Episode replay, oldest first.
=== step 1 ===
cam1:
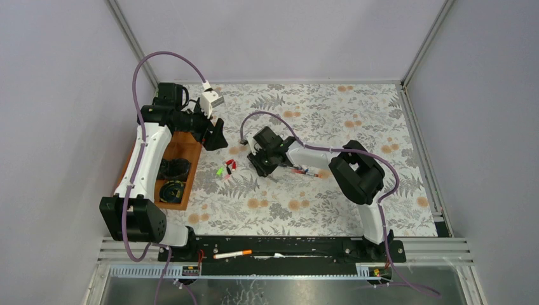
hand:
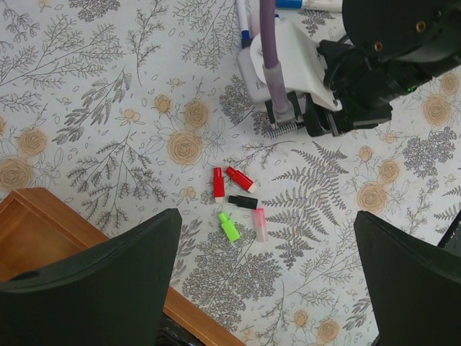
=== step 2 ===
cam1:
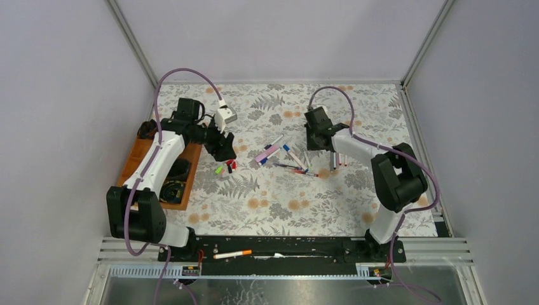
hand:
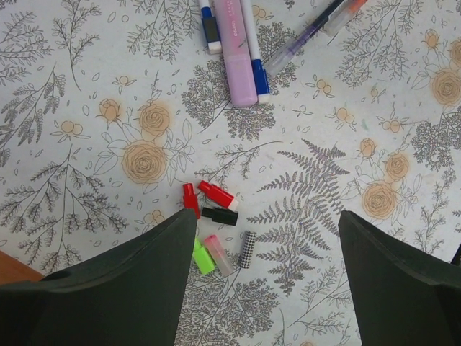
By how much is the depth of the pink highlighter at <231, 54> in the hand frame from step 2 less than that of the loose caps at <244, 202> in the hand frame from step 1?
7.9 centimetres

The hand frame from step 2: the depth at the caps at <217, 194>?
around 28.5 centimetres

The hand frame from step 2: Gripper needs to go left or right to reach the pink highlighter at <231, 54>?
left

